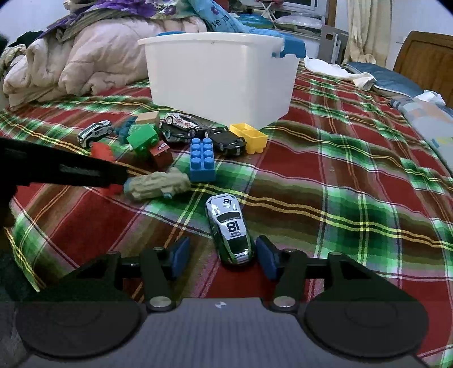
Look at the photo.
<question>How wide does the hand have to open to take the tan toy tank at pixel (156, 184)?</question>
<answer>2.5 cm</answer>
